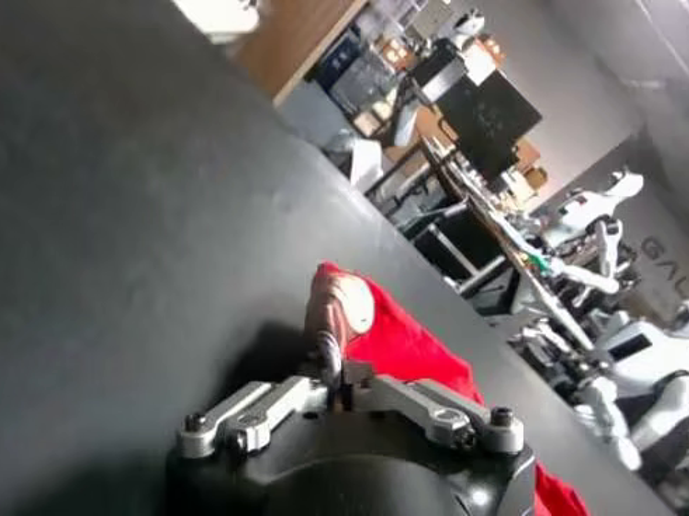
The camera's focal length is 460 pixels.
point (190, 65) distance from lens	0.44 metres
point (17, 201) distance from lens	0.18 metres
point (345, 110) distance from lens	5.94 metres
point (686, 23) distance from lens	4.81 metres
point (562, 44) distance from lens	6.60 metres
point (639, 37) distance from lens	5.62 metres
